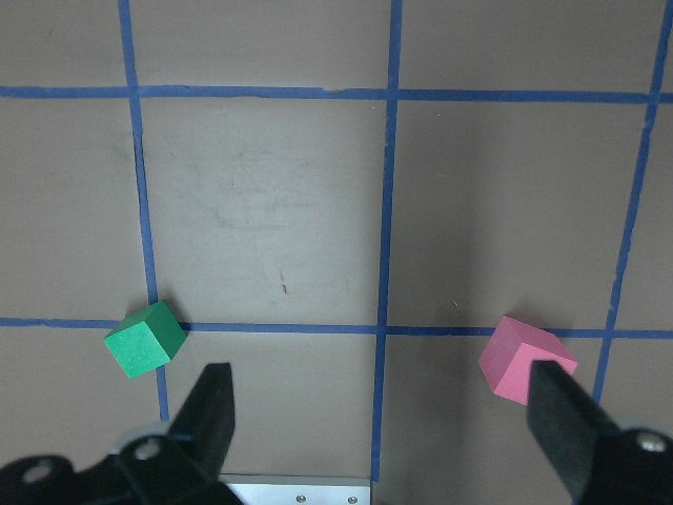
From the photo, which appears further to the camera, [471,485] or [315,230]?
[471,485]

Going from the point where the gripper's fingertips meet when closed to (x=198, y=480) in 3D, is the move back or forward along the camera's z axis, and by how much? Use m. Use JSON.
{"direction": "back", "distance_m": 0.075}

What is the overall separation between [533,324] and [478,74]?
258mm

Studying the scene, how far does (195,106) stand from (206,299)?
0.192m

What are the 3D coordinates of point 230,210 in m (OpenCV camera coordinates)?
(-0.112, -0.039, 0.482)

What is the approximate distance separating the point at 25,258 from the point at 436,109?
0.433 metres

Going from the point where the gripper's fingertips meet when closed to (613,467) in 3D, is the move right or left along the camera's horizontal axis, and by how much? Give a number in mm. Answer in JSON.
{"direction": "right", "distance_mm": 39}

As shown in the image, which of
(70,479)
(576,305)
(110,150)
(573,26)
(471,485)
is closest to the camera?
(70,479)

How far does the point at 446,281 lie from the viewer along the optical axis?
1.644ft

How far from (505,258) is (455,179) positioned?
0.096 meters

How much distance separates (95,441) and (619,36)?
0.681 m

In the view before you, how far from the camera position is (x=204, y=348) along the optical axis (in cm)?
52.6

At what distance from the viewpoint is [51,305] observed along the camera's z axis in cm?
51.3

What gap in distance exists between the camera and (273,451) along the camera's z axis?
1.849 ft

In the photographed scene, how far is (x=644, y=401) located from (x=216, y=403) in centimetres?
56.4

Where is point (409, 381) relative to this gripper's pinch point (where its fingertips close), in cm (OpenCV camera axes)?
(5.9, 10.3, 37.6)

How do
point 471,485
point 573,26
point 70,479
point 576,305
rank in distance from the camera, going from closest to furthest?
1. point 70,479
2. point 573,26
3. point 576,305
4. point 471,485

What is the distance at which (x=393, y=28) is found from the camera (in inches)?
17.08

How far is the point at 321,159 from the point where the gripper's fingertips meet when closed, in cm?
33.4

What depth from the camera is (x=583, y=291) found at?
503 mm

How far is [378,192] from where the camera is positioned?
1.560 feet

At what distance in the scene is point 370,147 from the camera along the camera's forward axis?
1.520ft

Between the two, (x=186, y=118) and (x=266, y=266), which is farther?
(x=266, y=266)

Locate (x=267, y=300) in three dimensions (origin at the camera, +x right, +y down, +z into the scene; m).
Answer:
(-0.080, 0.051, 0.509)

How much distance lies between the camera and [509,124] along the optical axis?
0.456 metres

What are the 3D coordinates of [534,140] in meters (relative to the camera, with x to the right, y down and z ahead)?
(0.177, -0.103, 0.460)

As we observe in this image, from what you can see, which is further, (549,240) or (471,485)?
(471,485)
